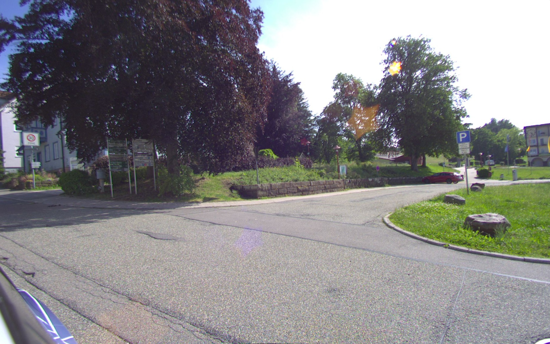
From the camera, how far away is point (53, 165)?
25.1 meters

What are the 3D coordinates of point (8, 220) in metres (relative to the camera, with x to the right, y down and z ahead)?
(-7.79, 1.44, 8.49)

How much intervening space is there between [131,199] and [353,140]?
6980 cm

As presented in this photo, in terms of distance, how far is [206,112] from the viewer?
13540mm

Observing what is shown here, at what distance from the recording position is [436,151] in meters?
46.2

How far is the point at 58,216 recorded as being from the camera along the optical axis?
9393 millimetres

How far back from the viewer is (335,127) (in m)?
67.3

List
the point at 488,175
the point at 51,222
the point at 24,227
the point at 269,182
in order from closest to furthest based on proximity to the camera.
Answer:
1. the point at 24,227
2. the point at 51,222
3. the point at 269,182
4. the point at 488,175

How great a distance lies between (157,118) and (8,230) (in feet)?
20.4

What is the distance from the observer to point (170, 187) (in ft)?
44.7

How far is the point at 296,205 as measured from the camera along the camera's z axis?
11899mm

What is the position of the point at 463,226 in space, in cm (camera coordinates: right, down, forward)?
(429, 119, 635)

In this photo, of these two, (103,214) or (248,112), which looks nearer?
(103,214)

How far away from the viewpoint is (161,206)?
468 inches

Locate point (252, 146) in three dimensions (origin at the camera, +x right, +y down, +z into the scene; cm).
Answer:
(-94, -124, 1508)

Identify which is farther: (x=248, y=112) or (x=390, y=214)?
(x=248, y=112)

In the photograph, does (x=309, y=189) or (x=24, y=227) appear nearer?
(x=24, y=227)

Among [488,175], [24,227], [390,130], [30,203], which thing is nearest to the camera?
[24,227]

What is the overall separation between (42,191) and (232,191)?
1290 centimetres

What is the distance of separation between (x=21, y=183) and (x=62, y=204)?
1098 centimetres

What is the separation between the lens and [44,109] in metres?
13.7

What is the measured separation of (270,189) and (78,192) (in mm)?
9740

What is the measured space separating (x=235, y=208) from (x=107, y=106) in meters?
6.46
